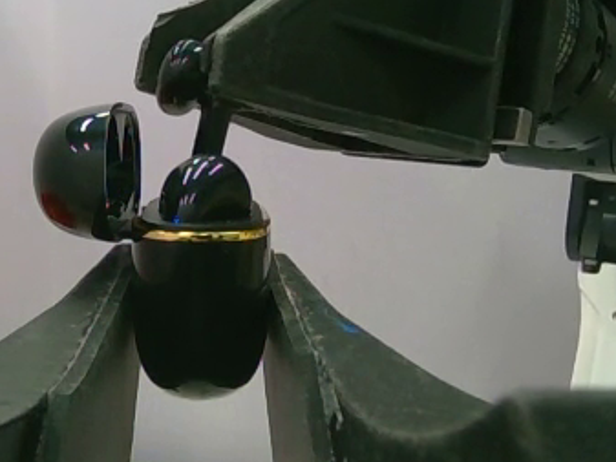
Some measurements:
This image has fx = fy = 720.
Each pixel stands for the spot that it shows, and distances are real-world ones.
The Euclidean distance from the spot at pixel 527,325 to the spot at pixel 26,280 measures 583mm.
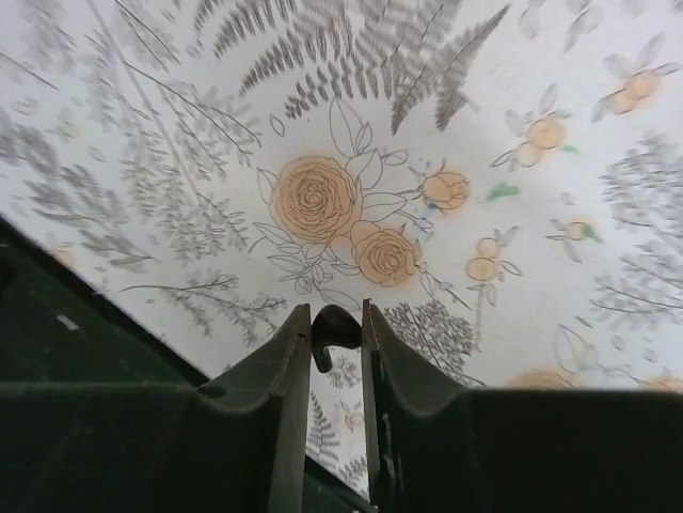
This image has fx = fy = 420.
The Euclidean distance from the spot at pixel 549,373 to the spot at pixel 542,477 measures 192mm.
